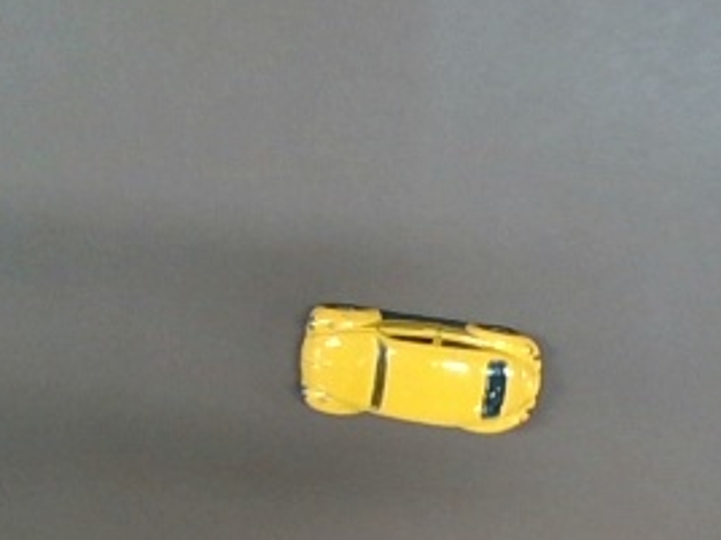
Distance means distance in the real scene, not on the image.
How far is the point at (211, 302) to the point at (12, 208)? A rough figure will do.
0.10 meters
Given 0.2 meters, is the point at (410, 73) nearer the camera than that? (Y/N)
N
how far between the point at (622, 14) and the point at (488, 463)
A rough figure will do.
0.20 meters
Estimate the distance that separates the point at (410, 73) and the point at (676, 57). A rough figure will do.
0.11 meters
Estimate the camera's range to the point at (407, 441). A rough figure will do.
0.47 meters
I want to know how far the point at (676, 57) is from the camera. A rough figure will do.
0.43 meters
